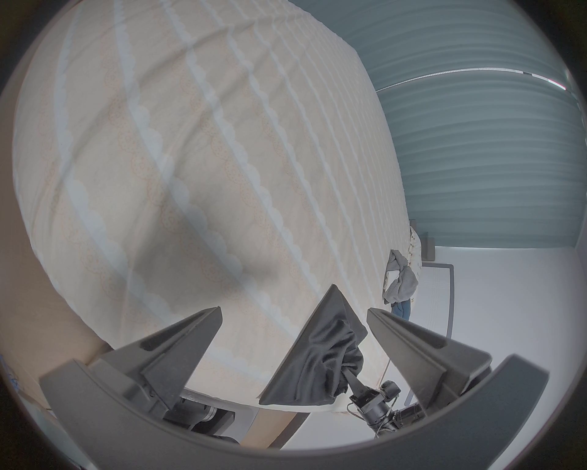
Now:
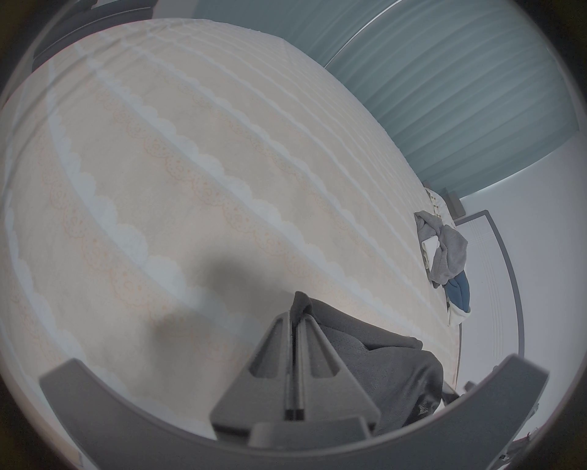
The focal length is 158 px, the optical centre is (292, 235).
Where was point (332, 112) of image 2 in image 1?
[371, 166]
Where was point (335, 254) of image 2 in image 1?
[347, 267]
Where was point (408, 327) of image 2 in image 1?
[361, 316]
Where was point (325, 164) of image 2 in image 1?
[357, 217]
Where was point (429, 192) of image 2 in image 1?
[412, 231]
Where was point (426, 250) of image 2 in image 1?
[388, 278]
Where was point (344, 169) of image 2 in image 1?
[363, 220]
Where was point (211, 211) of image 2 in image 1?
[320, 243]
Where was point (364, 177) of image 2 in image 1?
[371, 224]
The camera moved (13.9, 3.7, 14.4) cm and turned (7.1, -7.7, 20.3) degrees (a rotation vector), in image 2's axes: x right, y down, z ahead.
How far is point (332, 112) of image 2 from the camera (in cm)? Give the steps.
In image 1: (371, 166)
Lens distortion: too large to triangulate
Estimated depth: about 31.4 cm
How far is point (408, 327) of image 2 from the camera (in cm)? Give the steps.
In image 1: (361, 316)
Lens distortion: too large to triangulate
Estimated depth: about 20.6 cm
